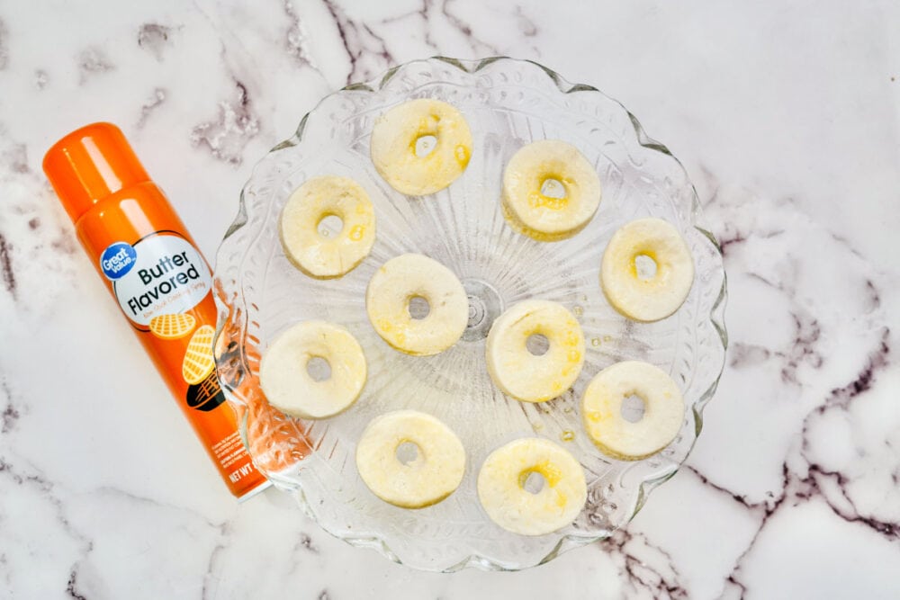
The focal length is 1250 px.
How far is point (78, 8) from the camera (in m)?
0.809
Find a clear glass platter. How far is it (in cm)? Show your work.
Position in the image: (489, 288)
Endpoints: (319, 522), (607, 97)
Apparent size = √((607 − 319)² + (522 − 97)²) = 513 px
Physical size ≈ 30.4 cm
Depth = focal length × physical size ÷ apparent size = 1250 × 30.4 ÷ 513 = 74.1 cm
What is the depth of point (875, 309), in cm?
82.1
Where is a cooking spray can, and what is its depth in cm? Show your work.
Position in the image: (151, 282)
Endpoints: (81, 129), (254, 493)
Apparent size = √((254 − 81)² + (493 − 129)²) = 403 px
Physical size ≈ 24.1 cm
Depth = focal length × physical size ÷ apparent size = 1250 × 24.1 ÷ 403 = 74.8 cm
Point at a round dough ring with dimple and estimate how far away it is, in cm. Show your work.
Position in the image: (417, 471)
Endpoints: (356, 444), (463, 472)
Apparent size = √((463 − 356)² + (472 − 444)²) = 111 px
Physical size ≈ 6.2 cm
Depth = focal length × physical size ÷ apparent size = 1250 × 6.2 ÷ 111 = 69.8 cm
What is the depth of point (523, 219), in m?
0.714
